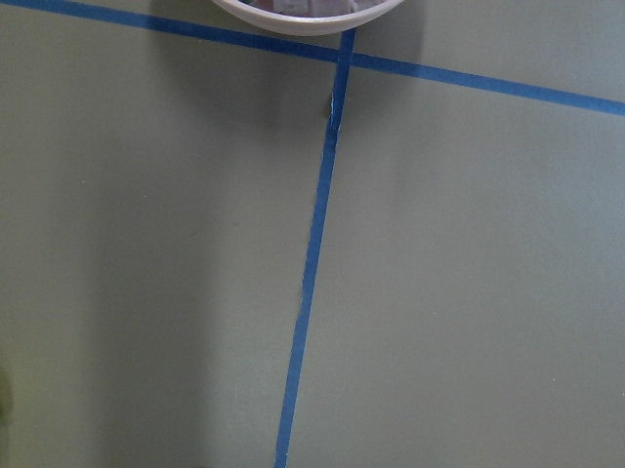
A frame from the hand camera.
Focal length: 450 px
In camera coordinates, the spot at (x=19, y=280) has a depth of 33.9 centimeters.
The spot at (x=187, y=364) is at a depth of 35.2 centimeters.
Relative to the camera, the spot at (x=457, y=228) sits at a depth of 35.9 centimeters.
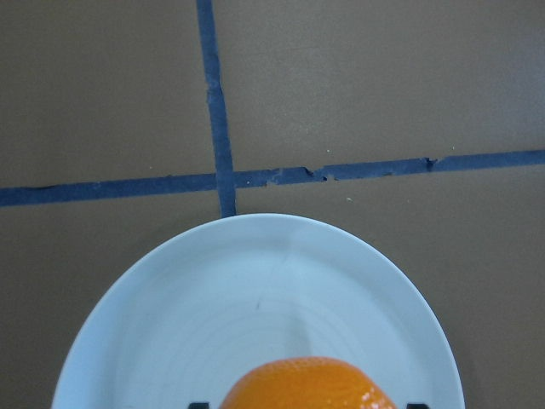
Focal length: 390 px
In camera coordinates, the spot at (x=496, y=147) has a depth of 25.5 centimeters.
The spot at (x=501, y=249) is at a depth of 23.7 centimeters.
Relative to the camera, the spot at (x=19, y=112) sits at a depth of 21.4 centimeters.
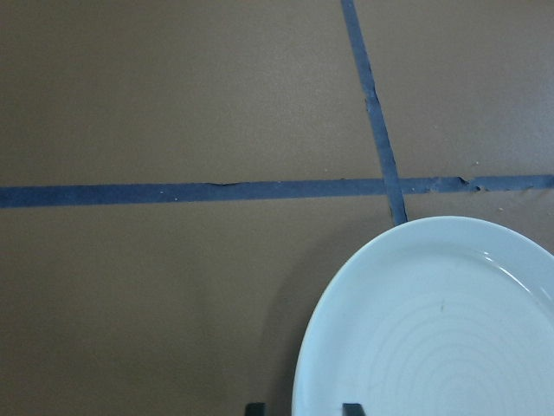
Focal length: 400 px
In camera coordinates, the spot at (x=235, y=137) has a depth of 21.2 centimeters.
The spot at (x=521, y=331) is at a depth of 21.5 centimeters.
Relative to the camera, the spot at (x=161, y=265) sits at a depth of 18.2 centimeters.
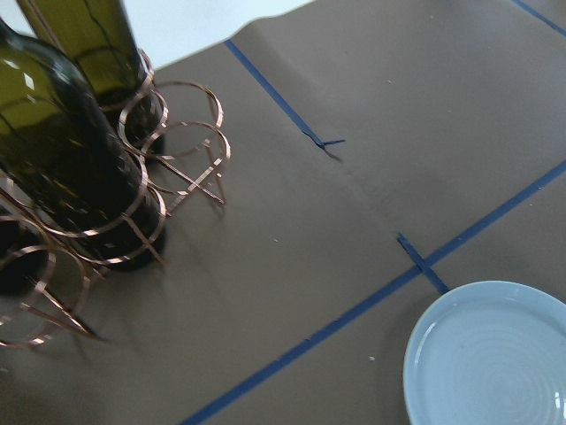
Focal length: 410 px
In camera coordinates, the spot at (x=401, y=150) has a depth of 46.6 centimeters.
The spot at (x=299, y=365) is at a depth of 35.7 centimeters.
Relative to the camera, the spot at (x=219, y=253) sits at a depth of 40.4 centimeters.
